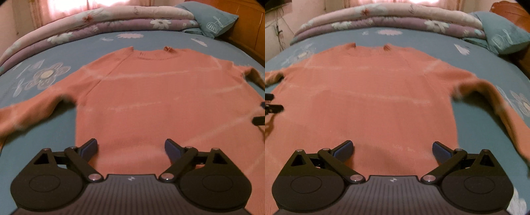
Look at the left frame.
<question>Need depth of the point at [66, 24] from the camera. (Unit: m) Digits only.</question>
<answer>0.576</answer>
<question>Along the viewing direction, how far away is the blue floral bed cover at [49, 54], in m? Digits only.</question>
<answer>0.499</answer>
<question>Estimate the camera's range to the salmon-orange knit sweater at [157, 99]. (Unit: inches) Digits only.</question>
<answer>8.2</answer>
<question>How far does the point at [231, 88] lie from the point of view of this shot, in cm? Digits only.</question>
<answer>22.8</answer>
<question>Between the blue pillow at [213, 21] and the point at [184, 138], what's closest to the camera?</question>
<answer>point at [184, 138]</answer>
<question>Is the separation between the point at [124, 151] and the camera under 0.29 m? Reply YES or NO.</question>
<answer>YES</answer>
